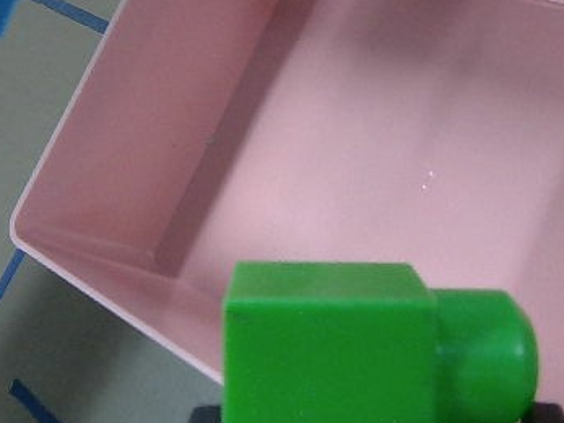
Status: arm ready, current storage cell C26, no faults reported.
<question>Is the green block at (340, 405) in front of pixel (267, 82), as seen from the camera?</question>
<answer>yes</answer>
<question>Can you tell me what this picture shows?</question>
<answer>A green block is seen close up in front of an empty-looking pink plastic bin, which sits on a grey surface marked with strips of blue tape.</answer>
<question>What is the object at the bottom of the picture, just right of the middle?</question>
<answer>It is a green block with a rounded part sticking out of its right side.</answer>
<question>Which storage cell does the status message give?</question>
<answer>The status message gives storage cell C26.</answer>
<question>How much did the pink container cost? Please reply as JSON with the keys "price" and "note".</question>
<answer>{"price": null, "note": "The photo doesn't show what the pink container cost, so I can't tell."}</answer>
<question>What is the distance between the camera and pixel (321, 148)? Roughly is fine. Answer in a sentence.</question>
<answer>The camera sees pixel (321, 148) at a depth of 44 cm.</answer>
